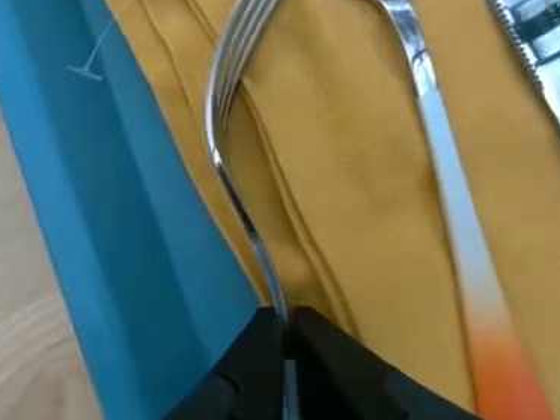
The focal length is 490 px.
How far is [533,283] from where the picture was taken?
10.9cm

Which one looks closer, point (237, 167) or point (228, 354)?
point (228, 354)

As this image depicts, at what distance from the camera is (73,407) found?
0.117 m

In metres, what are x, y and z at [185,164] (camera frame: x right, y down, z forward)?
(-0.022, -0.010, 0.110)

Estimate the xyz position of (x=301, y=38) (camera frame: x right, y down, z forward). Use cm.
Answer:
(0.4, -3.8, 11.1)

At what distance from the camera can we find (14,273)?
0.120m

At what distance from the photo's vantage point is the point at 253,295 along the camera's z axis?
11.0 centimetres

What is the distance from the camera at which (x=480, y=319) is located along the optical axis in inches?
4.22

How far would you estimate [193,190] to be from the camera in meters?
0.112

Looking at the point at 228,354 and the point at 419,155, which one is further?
the point at 419,155

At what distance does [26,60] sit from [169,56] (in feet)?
0.101

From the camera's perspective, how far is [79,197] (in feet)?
0.330

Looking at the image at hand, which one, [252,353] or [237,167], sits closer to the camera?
[252,353]

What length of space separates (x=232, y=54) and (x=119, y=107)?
0.098ft

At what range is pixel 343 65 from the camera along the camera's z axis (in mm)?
110

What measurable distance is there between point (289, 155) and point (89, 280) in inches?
1.99

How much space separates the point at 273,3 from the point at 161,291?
0.068 metres

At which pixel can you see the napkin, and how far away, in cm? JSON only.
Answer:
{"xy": [354, 188], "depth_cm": 10.8}
